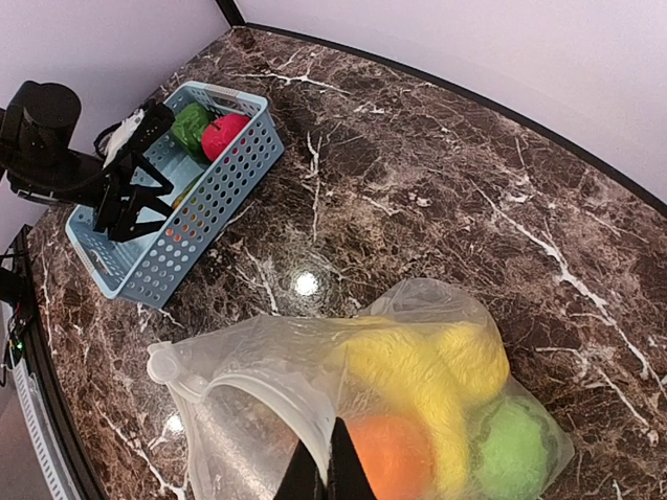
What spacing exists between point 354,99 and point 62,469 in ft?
2.255

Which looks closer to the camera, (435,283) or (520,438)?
(520,438)

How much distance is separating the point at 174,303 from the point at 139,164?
6.90 inches

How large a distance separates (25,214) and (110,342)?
20.72 inches

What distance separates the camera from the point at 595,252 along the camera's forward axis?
0.300 metres

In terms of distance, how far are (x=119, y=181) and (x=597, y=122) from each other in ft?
1.768

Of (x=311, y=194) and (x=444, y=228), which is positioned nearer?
(x=444, y=228)

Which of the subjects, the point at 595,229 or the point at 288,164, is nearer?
the point at 595,229

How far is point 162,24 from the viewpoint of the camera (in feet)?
2.084

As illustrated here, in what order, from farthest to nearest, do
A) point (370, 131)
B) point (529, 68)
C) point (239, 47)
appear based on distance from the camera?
point (239, 47)
point (370, 131)
point (529, 68)

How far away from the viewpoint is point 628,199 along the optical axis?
1.012ft

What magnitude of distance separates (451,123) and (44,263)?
29.38 inches

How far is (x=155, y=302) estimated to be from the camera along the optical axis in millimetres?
397

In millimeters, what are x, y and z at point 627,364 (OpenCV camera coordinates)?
(277, 107, 247)

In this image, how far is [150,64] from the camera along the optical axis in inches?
26.45

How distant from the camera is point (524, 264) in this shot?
1.049 ft

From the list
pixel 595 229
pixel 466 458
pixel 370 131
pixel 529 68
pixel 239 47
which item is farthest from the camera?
pixel 239 47

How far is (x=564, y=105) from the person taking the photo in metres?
0.341

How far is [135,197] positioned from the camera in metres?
0.324

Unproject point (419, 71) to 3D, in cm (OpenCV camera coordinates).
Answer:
(12.8, -26.2, 47.5)

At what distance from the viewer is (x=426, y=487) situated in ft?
0.642

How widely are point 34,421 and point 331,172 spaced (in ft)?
1.996

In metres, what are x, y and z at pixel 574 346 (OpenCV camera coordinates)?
(0.223, 0.089, 0.272)
